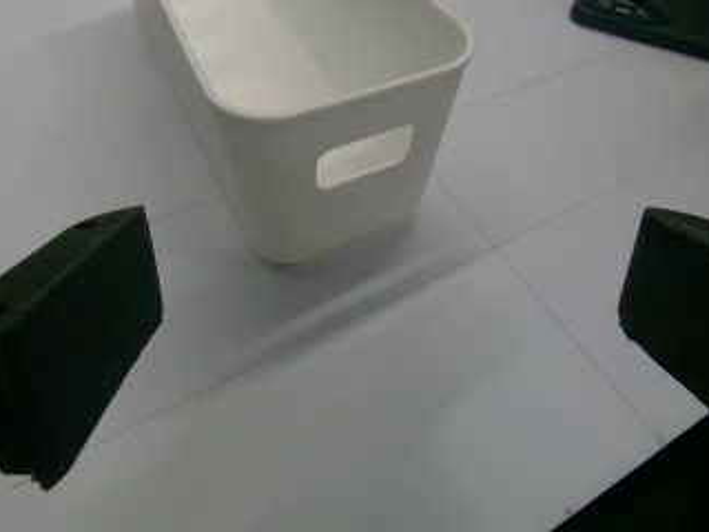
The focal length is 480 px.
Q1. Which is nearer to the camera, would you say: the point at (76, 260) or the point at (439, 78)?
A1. The point at (76, 260).

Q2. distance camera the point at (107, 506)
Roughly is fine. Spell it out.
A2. One hundred sixty-six millimetres.

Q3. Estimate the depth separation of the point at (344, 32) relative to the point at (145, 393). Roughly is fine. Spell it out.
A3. Sixty-seven millimetres.

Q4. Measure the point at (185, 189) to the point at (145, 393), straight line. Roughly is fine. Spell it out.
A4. One hundred eight millimetres.

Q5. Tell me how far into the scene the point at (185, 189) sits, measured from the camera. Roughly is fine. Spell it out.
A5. Two hundred forty-eight millimetres.

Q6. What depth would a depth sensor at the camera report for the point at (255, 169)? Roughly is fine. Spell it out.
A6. One hundred sixty-four millimetres.

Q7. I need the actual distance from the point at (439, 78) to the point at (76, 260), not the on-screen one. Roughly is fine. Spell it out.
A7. One hundred thirty millimetres.

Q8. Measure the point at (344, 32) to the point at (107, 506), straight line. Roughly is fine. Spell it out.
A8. Two hundred forty-one millimetres.

